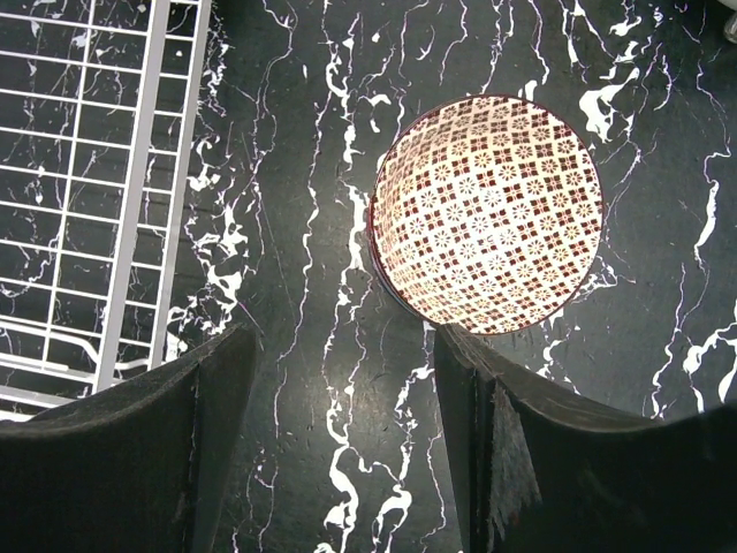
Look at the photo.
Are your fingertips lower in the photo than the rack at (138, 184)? yes
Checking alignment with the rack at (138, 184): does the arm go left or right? left
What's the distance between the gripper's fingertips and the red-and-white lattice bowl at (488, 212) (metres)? 0.135 metres
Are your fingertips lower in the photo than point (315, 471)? no
